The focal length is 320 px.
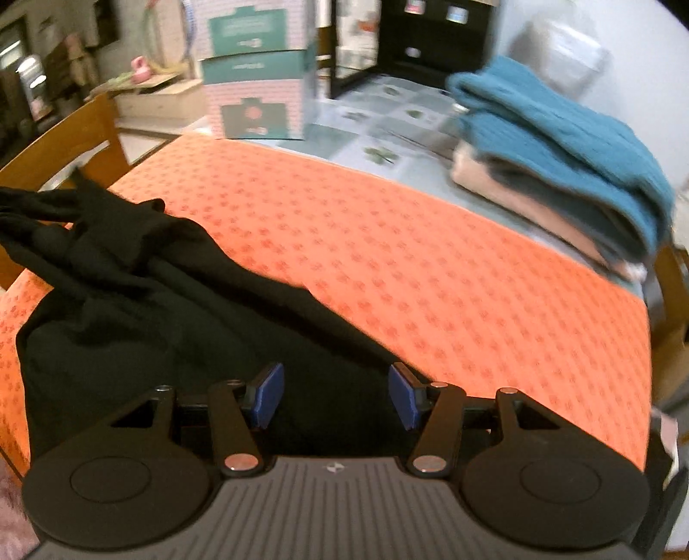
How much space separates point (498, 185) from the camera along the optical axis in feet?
1.156

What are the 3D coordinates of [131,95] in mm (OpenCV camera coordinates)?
(-1990, -1907, 2181)

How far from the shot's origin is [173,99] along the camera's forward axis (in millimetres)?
2058

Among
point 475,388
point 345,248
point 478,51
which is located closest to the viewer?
point 475,388

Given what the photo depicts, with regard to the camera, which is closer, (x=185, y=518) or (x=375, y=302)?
(x=185, y=518)

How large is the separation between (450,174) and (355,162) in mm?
140

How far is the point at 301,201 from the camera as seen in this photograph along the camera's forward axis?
0.371 metres

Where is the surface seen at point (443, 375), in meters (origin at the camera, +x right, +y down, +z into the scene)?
(0.087, 0.068, 0.247)

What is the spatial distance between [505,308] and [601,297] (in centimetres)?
15.9

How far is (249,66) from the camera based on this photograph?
0.367 meters

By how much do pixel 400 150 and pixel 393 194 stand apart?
0.417 ft

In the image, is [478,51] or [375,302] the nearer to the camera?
[375,302]

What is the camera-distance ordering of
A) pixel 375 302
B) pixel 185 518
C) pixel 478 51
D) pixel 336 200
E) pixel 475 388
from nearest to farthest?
pixel 185 518 < pixel 475 388 < pixel 375 302 < pixel 336 200 < pixel 478 51

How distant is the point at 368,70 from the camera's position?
0.659 meters

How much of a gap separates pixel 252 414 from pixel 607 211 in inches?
15.85

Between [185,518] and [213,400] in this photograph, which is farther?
[213,400]

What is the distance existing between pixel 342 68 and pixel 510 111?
0.439 meters

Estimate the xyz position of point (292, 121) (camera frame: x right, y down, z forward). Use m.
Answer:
(-0.069, -0.265, 0.443)

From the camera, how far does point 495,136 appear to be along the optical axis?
0.301 meters

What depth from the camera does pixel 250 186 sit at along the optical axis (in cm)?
39.1

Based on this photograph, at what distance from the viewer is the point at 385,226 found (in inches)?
13.69

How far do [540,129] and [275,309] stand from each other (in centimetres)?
34.0

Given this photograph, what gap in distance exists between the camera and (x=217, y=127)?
457mm
